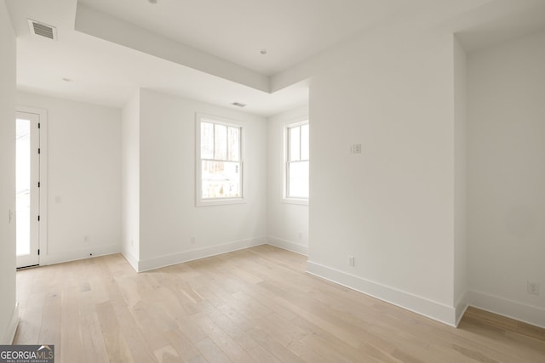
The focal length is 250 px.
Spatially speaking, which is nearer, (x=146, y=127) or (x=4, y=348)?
(x=4, y=348)

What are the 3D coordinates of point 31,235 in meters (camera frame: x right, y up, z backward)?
(-3.87, -0.86, -4.00)

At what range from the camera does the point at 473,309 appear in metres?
2.67

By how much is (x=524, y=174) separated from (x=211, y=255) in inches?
173

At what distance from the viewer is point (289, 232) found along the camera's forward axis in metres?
5.02

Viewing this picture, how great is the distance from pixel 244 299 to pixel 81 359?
150cm

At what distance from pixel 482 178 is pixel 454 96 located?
999mm

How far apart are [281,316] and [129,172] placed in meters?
3.44

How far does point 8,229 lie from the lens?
2049mm

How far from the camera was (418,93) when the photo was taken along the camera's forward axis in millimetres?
2588

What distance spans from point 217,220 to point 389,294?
308cm

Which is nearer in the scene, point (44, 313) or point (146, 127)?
point (44, 313)

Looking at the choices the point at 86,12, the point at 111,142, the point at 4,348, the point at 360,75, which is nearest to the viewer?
the point at 4,348

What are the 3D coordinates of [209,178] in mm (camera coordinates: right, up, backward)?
(-1193, 65, -4758)

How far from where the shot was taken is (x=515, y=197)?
2.50 metres

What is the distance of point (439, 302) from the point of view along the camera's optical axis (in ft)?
8.00

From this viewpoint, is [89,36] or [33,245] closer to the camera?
[89,36]

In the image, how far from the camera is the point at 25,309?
2.62 m

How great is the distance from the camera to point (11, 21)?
2.19 metres

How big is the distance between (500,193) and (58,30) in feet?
15.3

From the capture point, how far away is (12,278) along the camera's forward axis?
89.0 inches

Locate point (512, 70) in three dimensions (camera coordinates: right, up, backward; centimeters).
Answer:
(241, 112, -251)

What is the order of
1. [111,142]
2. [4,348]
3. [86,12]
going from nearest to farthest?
[4,348] → [86,12] → [111,142]
